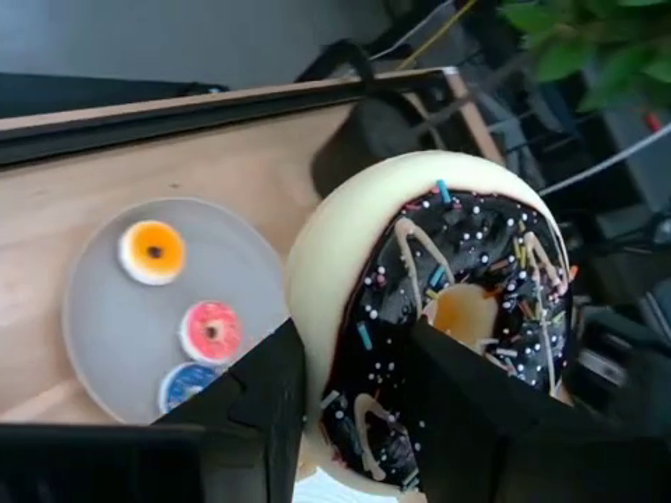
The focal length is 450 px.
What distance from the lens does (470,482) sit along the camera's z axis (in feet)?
0.212

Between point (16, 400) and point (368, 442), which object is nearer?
point (368, 442)

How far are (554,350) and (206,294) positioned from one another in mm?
290

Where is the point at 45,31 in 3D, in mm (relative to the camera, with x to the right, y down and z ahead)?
(-806, -613, 1189)

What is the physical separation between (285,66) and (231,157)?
1.585 m

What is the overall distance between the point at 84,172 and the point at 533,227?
32.0 cm

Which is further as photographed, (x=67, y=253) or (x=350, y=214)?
(x=67, y=253)

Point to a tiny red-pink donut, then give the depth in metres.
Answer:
(211, 331), 0.331 metres

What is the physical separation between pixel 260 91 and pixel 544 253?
408 mm

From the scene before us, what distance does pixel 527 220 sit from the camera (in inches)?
4.38

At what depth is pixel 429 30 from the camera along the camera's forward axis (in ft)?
6.398

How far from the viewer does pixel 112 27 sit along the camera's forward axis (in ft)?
4.404

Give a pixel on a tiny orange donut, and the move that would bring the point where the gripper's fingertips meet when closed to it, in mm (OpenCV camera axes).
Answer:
(154, 249), offset (-134, -22, 213)

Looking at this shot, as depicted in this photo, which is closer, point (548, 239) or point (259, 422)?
point (259, 422)

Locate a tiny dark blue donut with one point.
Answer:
(188, 387)

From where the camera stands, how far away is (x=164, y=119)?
367 millimetres

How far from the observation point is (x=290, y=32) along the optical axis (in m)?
1.954

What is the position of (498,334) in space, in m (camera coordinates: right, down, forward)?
(0.040, 0.020, 0.114)

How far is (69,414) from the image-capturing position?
268mm

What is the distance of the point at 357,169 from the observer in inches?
17.00
